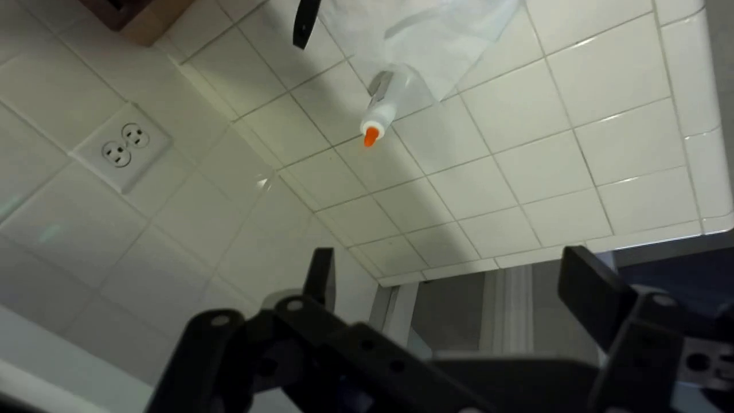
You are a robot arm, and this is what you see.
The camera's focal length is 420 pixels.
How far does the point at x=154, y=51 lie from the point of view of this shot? 0.620 meters
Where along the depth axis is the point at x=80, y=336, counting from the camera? 0.455 meters
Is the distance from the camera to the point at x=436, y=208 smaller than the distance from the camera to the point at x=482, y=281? Yes
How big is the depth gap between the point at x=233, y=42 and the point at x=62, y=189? 0.110 meters
